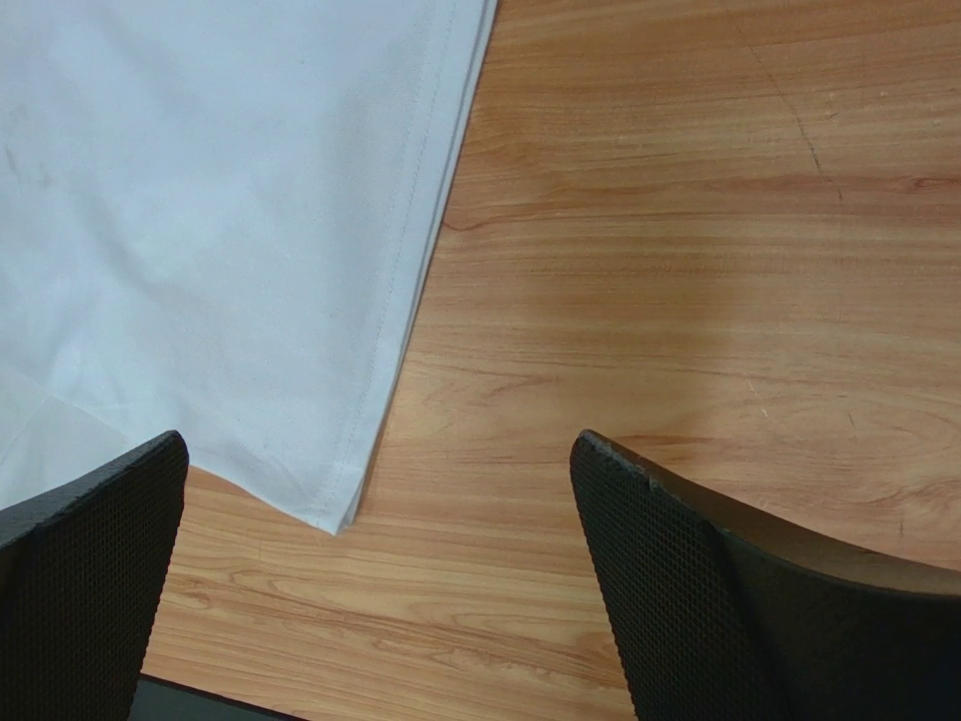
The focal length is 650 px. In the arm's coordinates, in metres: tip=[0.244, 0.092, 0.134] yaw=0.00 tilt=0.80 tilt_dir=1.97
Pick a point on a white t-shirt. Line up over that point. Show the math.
White t-shirt: at (130, 195)
Spot straight below the gripper: (501, 356)
Offset right in the picture ≈ -0.186 m
Offset up in the picture ≈ 0.073 m
Picture right, in the arm's axes = (cos(yaw), sin(yaw)) = (cos(0.00), sin(0.00)) = (1.000, 0.000)
Picture up, in the arm's axes = (-sin(yaw), cos(yaw)) = (0.000, 1.000)
Move = offset right × picture right + offset up × picture up = -0.186 × (1.000, 0.000) + 0.073 × (0.000, 1.000) = (-0.186, 0.073) m
Goal = tip + move = (0.244, 0.092) + (-0.186, 0.073) = (0.058, 0.165) m
Length of the move = √((-0.186)² + 0.073²) = 0.200 m
Lined up to begin with (within 0.02 m)? 0.200 ≥ 0.02, so no
